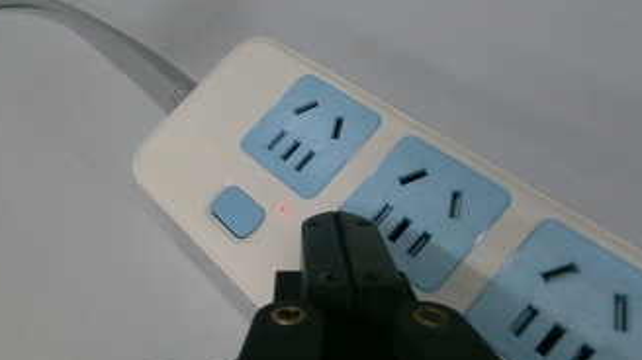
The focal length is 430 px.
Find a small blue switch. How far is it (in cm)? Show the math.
Pixel: (235, 210)
Endpoints: (225, 225), (251, 198)
Apparent size = √((251 − 225)² + (225 − 198)²) = 37 px
Physical size ≈ 1.1 cm
Distance = focal length × physical size / apparent size = 430 × 1.1 / 37 = 12.8 cm
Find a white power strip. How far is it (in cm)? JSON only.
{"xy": [280, 147], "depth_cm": 13.3}
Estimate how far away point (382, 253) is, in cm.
8.2
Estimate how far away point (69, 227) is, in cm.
18.4
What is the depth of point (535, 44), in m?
0.152
